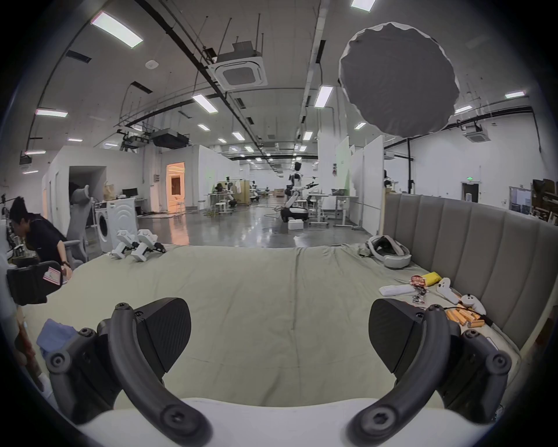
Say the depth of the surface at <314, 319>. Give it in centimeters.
About 41.4cm
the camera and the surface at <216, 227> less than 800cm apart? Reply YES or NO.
YES
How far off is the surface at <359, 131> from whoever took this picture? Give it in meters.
About 5.801m
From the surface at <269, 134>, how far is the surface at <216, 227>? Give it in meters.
About 5.741m
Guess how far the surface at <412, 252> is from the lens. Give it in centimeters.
About 67.2cm
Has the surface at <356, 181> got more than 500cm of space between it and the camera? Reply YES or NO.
NO
